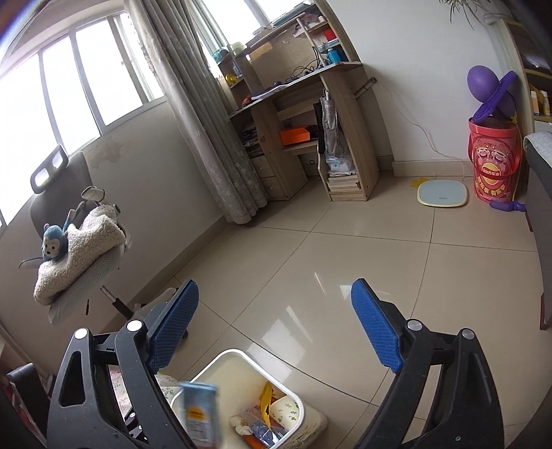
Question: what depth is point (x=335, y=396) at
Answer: 400 mm

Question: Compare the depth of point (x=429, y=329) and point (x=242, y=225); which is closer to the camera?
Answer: point (x=429, y=329)

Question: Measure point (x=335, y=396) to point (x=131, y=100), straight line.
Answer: 1836 mm

